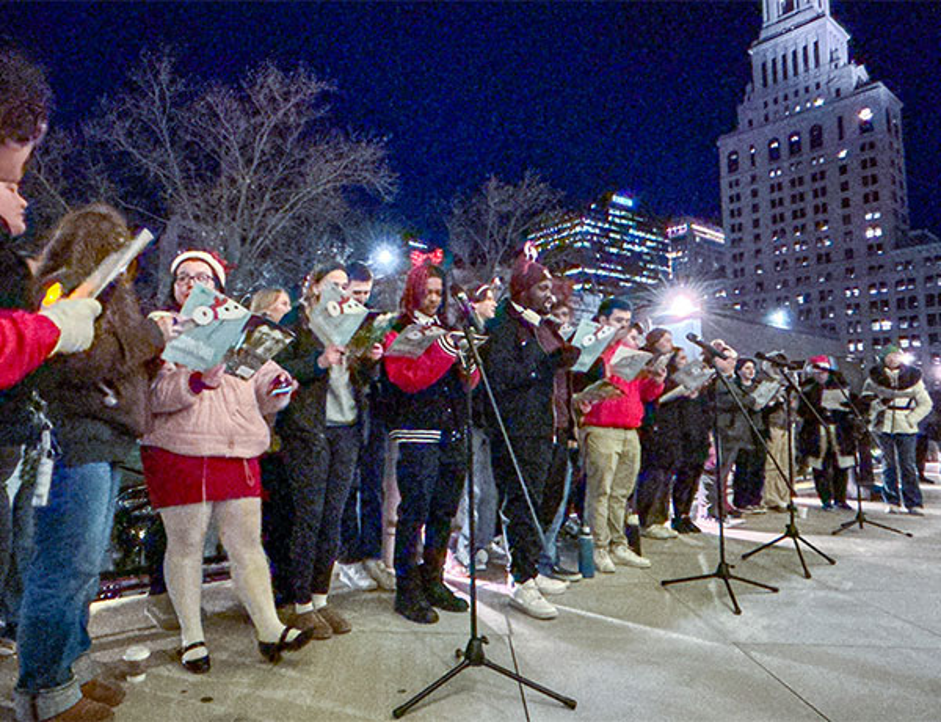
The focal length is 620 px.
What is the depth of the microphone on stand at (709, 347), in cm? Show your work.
Opposite edges: (686, 335), (725, 359)
Real span ≈ 33.4 cm
Span in pixels = √((725 - 686)² + (359 - 335)²) = 46 px
Depth = focal length · real span / span in pixels = 620 · 33.4 / 46 = 450.2 cm
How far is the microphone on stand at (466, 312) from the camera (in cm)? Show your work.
Opposite edges: (454, 284), (478, 335)
Real span ≈ 30.0 cm
Span in pixels = √((478 - 454)² + (335 - 284)²) = 56 px
Depth = focal length · real span / span in pixels = 620 · 30.0 / 56 = 332.1 cm
